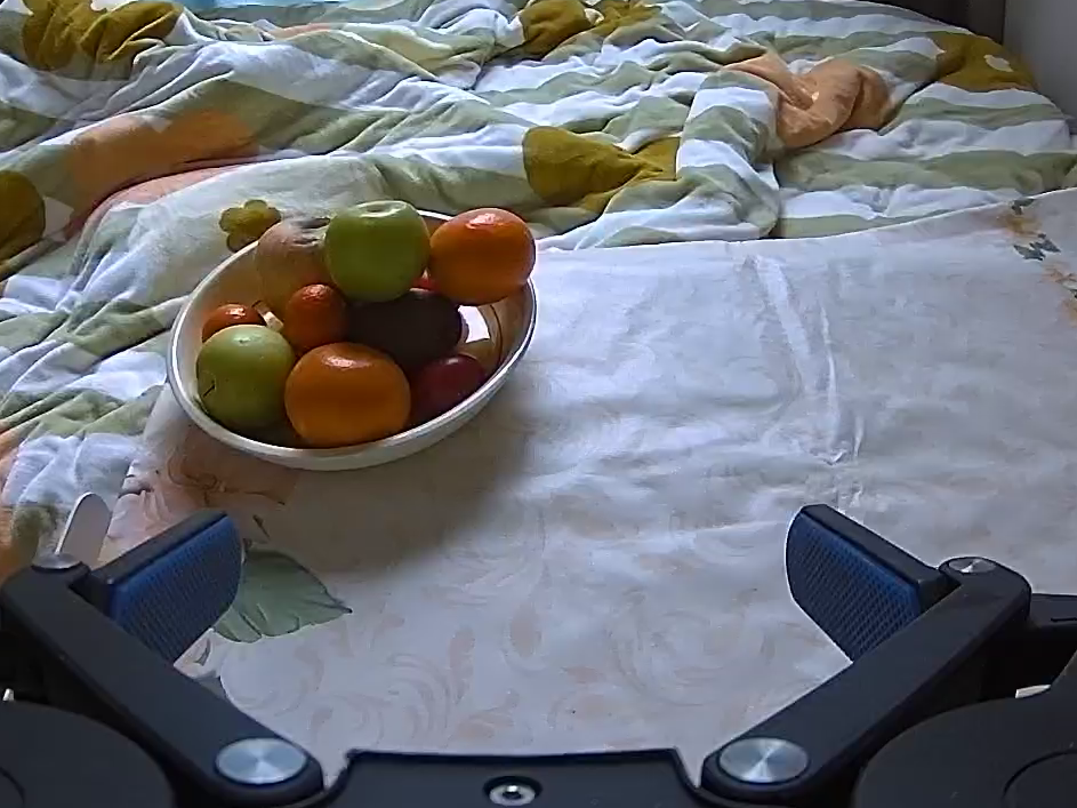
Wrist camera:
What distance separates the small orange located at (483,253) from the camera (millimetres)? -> approx. 418 mm
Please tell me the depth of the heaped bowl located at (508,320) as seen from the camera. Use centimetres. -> approx. 44.5 cm
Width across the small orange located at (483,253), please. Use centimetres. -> approx. 5.2 cm
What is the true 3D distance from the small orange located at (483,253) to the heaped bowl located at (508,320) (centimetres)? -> approx. 4.5 cm
